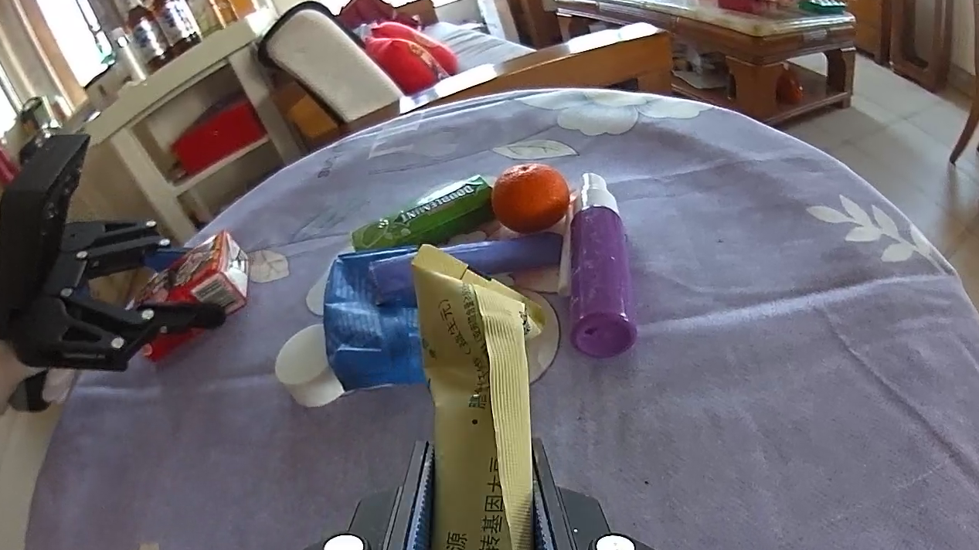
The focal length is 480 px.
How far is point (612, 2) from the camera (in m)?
1.627
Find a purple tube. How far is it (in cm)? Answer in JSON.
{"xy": [514, 252], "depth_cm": 21.8}
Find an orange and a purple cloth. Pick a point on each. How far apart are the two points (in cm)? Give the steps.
Orange: pixel (531, 198), depth ≈ 22.3 cm
Purple cloth: pixel (778, 406), depth ≈ 13.9 cm
Offset in the image plane ≈ 12.0 cm
Depth offset = 22.3 - 13.9 = 8.4 cm
Total distance = √(offset in the image plane² + depth offset²) = √(12.0² + 8.4²) = 14.6 cm
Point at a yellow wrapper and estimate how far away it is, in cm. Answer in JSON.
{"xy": [481, 460], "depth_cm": 11.1}
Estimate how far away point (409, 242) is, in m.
0.248
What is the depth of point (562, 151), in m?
0.287
